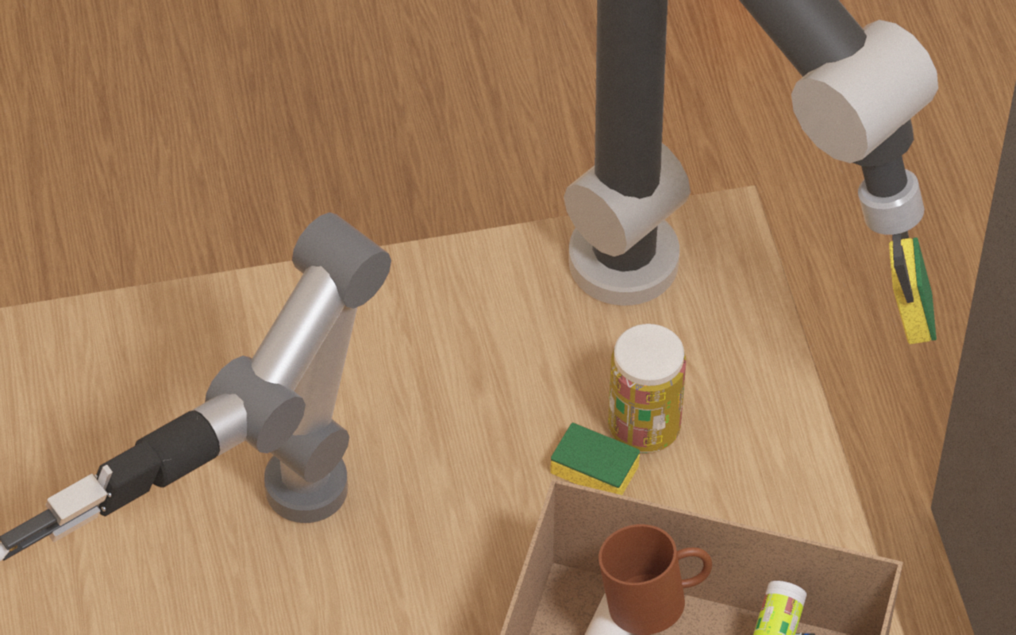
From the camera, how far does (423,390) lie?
12.502 ft

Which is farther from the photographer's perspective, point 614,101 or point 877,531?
point 877,531

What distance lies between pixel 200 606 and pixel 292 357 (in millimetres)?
382

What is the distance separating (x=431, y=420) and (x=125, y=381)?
1.231 feet

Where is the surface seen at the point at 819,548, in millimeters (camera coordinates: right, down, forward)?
(344, 256, 3482)

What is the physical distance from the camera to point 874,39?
3265mm

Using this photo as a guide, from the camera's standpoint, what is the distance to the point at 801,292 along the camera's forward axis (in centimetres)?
498.8

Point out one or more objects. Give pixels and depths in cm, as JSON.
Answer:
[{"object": "sponge", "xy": [594, 460], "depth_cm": 370.8}, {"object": "jar", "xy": [647, 387], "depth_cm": 364.7}]

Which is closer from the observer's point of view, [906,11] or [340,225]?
[340,225]

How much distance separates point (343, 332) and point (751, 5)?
0.59 metres

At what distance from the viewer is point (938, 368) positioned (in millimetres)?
4899

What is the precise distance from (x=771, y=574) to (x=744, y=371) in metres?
0.36

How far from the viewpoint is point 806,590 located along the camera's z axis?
11.663 ft

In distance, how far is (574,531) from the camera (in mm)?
3594

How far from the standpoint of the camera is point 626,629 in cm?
350.4

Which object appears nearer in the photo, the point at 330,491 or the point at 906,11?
the point at 330,491

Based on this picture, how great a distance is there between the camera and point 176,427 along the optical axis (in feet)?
10.99

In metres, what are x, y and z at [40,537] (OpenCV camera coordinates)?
(-0.486, 0.229, 3.284)
